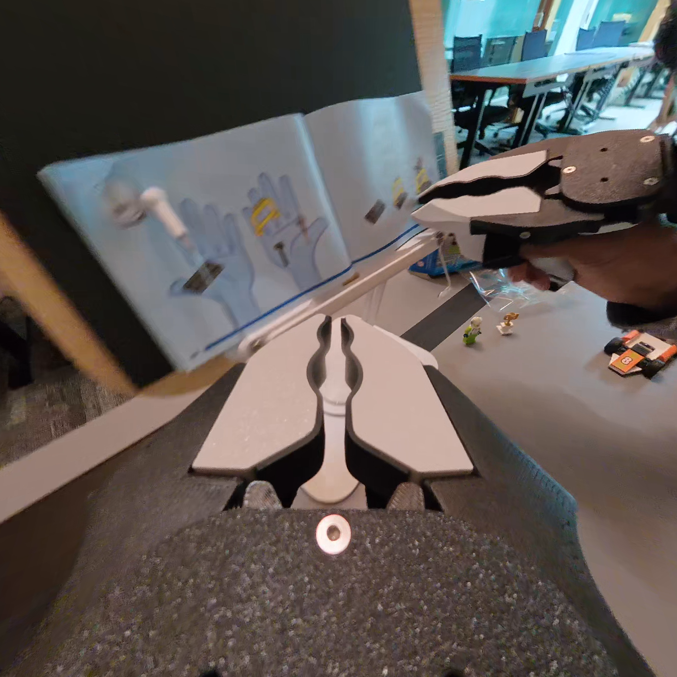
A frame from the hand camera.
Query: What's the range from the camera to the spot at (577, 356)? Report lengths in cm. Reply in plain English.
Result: The spot at (577, 356) has a depth from the camera of 37.3 centimeters.
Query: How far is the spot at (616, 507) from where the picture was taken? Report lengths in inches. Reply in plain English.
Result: The spot at (616, 507) has a depth from the camera of 10.0 inches.
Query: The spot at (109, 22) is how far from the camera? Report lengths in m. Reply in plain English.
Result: The range from the camera to the spot at (109, 22) is 0.121 meters.
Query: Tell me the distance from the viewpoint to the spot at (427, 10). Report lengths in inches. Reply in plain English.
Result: Measured from the camera, the spot at (427, 10) is 8.8 inches away.
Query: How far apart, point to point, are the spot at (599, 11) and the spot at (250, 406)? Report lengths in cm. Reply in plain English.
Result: The estimated distance from the spot at (250, 406) to the spot at (599, 11) is 698.4 centimeters.
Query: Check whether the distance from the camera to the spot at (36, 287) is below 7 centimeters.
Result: no
